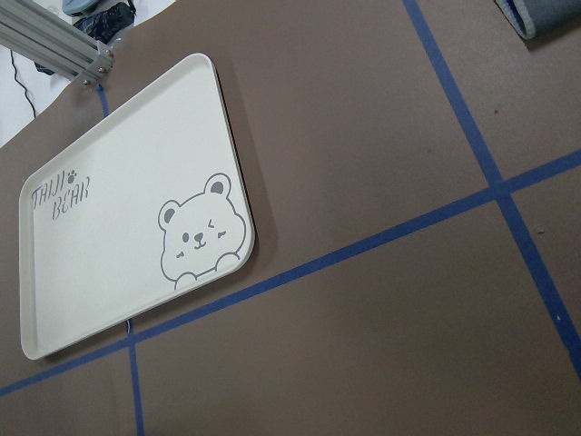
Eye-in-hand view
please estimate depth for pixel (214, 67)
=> 18.5 in.
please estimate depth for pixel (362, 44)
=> 15.1 in.
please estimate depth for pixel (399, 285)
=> 12.7 in.
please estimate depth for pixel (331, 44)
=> 15.8 in.
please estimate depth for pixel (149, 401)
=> 16.8 in.
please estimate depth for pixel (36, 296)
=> 22.1 in.
